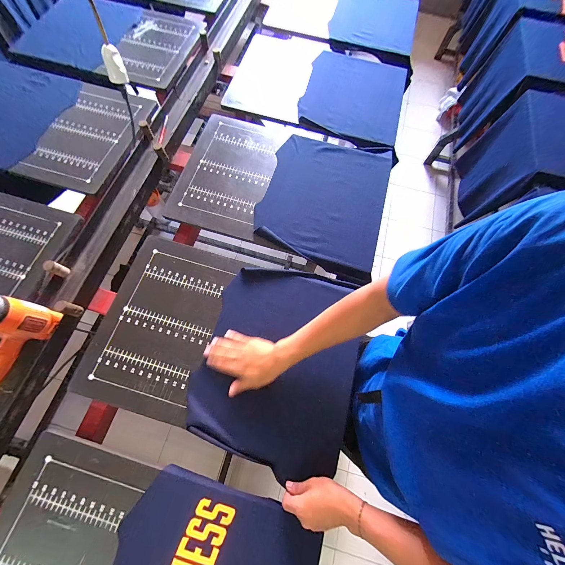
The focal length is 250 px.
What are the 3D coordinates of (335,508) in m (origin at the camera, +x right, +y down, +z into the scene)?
(0.091, 0.389, 0.422)

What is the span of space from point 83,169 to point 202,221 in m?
0.409

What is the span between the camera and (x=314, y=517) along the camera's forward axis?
0.429 meters

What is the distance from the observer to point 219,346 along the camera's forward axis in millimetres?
557

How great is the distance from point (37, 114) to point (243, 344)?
1042mm

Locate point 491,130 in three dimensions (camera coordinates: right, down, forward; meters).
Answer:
(0.940, -0.686, 1.104)

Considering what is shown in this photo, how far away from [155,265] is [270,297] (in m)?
0.312

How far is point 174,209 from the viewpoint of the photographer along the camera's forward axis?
2.258 feet

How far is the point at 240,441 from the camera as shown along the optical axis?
1.693 feet

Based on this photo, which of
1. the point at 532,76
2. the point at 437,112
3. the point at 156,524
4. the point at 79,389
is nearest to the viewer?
the point at 156,524

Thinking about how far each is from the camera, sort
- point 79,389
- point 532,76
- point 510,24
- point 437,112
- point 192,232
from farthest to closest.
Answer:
point 437,112
point 510,24
point 532,76
point 192,232
point 79,389

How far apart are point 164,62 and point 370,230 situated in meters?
1.013

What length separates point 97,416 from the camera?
555mm

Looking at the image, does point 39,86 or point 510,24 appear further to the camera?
point 510,24

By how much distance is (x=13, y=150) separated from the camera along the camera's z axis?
771mm

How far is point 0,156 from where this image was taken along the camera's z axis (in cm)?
76.1

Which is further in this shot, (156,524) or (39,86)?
(39,86)

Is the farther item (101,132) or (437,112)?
(437,112)

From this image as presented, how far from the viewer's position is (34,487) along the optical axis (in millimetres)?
475

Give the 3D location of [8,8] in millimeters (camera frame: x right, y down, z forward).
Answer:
(-1478, -1480, 1323)

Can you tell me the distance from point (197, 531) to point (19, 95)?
4.533ft

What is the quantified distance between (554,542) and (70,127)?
1.285 metres

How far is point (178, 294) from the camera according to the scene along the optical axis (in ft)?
2.007
